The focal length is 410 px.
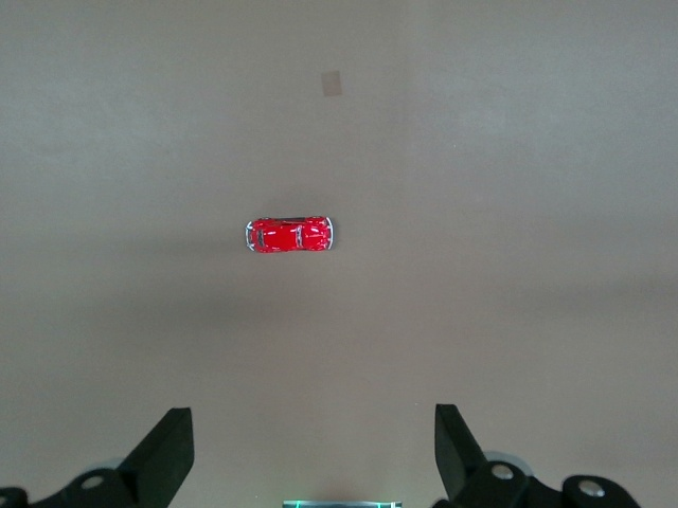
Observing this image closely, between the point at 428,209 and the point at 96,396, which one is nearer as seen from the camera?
the point at 428,209

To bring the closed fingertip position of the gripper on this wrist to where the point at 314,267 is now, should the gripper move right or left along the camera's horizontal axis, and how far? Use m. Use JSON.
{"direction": "left", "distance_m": 0.029}

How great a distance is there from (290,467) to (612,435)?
510 millimetres

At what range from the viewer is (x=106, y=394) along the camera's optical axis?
25.14 inches

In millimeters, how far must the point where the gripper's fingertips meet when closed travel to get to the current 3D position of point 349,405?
497

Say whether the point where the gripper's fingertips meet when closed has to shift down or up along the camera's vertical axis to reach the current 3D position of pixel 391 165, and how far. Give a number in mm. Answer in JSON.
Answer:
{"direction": "up", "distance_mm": 184}

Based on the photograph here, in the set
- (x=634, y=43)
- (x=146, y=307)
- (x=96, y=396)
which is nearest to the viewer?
(x=634, y=43)

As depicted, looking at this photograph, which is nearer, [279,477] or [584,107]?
[584,107]

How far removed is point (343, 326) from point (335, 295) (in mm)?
49

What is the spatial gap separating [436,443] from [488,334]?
484 millimetres

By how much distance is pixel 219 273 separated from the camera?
583mm

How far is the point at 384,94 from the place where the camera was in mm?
516

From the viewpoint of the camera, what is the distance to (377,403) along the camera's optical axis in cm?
63.0

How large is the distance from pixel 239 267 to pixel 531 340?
1.424 feet

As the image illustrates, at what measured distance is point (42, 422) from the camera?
0.654 m

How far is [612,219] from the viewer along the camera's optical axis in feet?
1.799

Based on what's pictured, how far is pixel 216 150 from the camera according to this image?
1.772 ft

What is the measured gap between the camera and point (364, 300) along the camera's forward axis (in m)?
0.587

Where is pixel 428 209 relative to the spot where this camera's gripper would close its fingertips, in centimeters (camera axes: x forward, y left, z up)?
(38.7, -12.6, 12.9)

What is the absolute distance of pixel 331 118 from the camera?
1.724 feet

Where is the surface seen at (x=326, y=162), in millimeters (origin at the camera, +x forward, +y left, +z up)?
(540, 20, 126)

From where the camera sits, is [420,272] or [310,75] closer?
[310,75]

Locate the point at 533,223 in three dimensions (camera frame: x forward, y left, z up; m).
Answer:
(0.553, -0.258, 0.047)

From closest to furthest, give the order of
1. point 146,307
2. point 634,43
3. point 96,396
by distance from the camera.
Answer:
1. point 634,43
2. point 146,307
3. point 96,396

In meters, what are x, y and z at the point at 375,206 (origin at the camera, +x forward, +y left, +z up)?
(0.553, -0.045, 0.070)

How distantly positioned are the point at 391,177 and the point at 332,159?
82 mm

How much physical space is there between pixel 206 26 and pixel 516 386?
0.655 metres
